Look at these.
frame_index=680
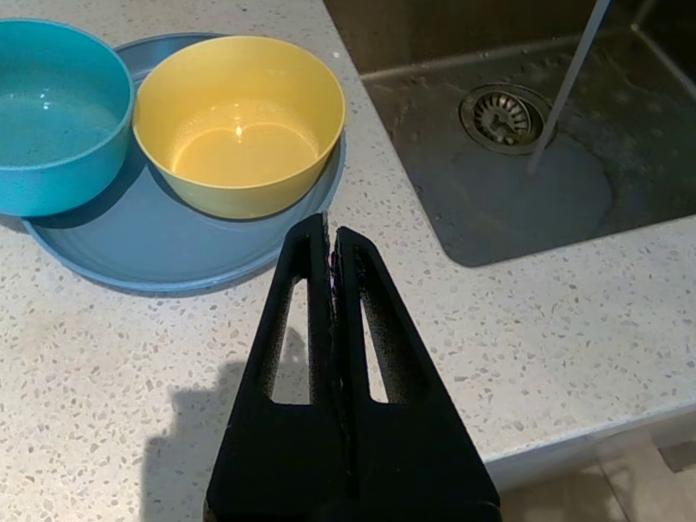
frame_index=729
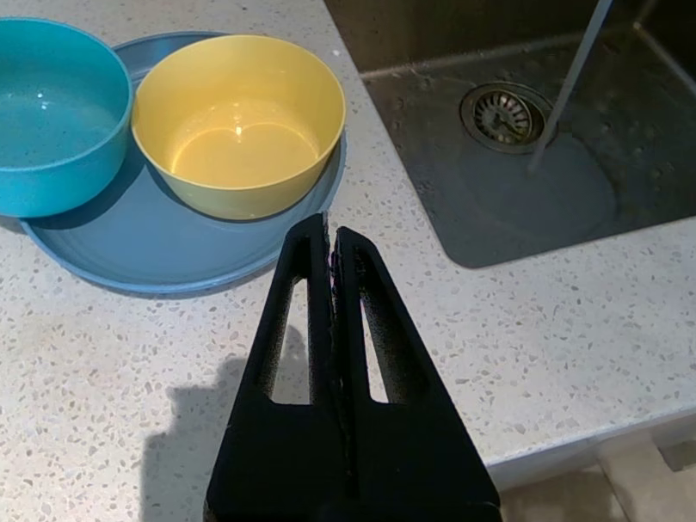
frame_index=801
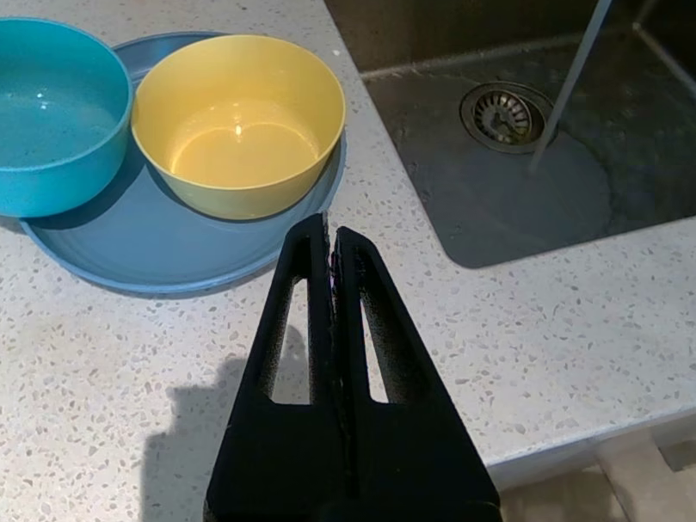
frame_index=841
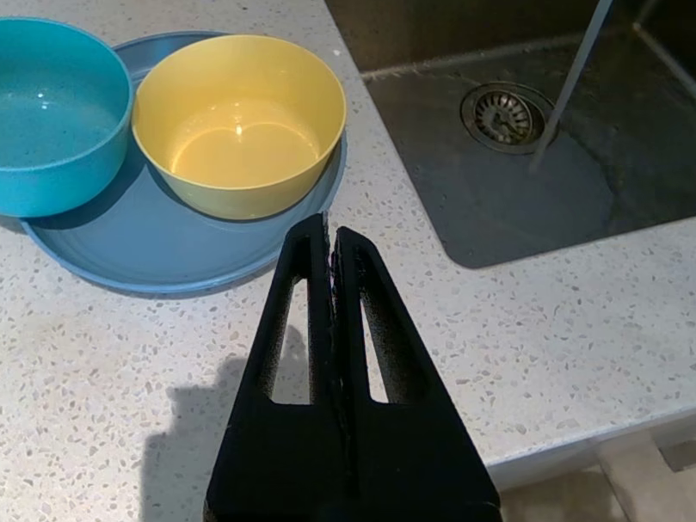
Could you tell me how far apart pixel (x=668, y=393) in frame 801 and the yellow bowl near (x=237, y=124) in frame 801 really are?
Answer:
In the real scene, pixel (x=668, y=393) in frame 801 and the yellow bowl near (x=237, y=124) in frame 801 are separated by 11.1 inches, point to point.
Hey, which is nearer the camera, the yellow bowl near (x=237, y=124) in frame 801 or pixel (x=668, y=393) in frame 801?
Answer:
Of the two, the yellow bowl near (x=237, y=124) in frame 801 and pixel (x=668, y=393) in frame 801, the one nearest the camera is pixel (x=668, y=393) in frame 801.
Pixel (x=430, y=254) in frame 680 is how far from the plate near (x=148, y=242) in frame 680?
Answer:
As the crow flies, the plate near (x=148, y=242) in frame 680 to pixel (x=430, y=254) in frame 680 is 6.4 inches.
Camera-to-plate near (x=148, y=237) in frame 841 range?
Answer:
Relative to the camera, the plate near (x=148, y=237) in frame 841 sits at a depth of 12.2 inches.
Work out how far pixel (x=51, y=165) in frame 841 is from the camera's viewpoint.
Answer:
In camera coordinates, pixel (x=51, y=165) in frame 841 has a depth of 10.0 inches.
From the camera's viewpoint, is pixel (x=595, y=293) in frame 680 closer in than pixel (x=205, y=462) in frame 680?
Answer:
no
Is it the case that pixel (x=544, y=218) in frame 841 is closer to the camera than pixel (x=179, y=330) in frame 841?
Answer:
no
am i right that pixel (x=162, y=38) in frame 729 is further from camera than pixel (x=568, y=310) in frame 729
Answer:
yes
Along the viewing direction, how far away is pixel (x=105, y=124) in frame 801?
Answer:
Seen from the camera, pixel (x=105, y=124) in frame 801 lies at a depth of 12.6 inches.
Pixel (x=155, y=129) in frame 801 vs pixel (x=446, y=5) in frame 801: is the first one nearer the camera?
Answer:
yes
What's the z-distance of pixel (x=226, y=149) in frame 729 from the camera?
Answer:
Seen from the camera, pixel (x=226, y=149) in frame 729 lies at a depth of 13.6 inches.
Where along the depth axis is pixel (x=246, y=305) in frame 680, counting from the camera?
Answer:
Relative to the camera, pixel (x=246, y=305) in frame 680 sits at a depth of 11.9 inches.
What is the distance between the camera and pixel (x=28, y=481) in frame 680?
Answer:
From the lens, pixel (x=28, y=481) in frame 680 is about 9.5 inches away.
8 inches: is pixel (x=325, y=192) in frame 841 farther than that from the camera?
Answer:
yes
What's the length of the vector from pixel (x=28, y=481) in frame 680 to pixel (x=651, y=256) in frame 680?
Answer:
As the crow flies, pixel (x=28, y=481) in frame 680 to pixel (x=651, y=256) in frame 680 is 13.9 inches.
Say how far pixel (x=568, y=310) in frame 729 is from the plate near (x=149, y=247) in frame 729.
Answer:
Measured in 3D, the distance from pixel (x=568, y=310) in frame 729 to the plate near (x=149, y=247) in frame 729 is 9.2 inches.
